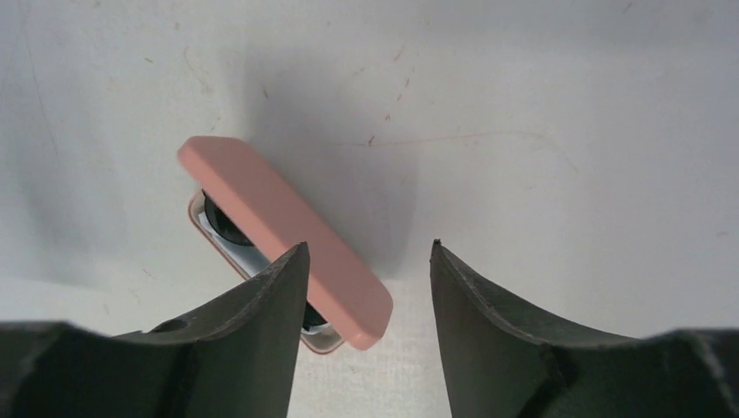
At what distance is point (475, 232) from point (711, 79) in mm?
161

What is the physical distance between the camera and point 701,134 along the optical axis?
220 mm

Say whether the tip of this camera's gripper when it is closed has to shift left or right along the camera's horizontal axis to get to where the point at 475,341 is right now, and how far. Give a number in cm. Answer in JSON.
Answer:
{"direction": "right", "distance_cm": 2.6}

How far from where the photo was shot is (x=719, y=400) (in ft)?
0.101

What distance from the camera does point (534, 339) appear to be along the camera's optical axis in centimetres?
6.0

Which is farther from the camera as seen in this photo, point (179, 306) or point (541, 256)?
point (179, 306)

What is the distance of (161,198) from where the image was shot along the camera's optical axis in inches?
12.52

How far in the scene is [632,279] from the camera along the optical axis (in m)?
0.245

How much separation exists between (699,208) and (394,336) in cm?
21.9

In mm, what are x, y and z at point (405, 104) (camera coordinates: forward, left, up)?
(257, -22, 72)

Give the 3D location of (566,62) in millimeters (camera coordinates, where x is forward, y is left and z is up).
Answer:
(229, -119, 90)

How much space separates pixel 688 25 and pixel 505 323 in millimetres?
242

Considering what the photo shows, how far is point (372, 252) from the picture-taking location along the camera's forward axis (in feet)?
0.929

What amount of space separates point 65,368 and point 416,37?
25.4 cm

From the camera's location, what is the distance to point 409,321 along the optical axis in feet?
0.940

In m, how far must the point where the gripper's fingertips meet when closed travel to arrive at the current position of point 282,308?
0.052

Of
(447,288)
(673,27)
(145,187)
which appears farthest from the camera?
(145,187)

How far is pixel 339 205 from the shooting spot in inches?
11.10

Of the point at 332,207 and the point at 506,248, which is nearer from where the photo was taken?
the point at 506,248

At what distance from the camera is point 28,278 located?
0.374 meters

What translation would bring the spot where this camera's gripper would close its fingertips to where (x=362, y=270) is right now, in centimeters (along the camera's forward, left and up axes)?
(11.4, 0.6, -2.6)

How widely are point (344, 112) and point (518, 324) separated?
221mm

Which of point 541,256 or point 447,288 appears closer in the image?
point 447,288

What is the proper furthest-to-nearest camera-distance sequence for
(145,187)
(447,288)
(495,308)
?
1. (145,187)
2. (447,288)
3. (495,308)

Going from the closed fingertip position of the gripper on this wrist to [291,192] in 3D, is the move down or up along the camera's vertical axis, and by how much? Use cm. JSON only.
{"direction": "up", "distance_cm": 2.9}

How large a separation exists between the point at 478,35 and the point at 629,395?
240 millimetres

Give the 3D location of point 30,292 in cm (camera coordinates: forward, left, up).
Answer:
(37.7, 34.7, -8.4)
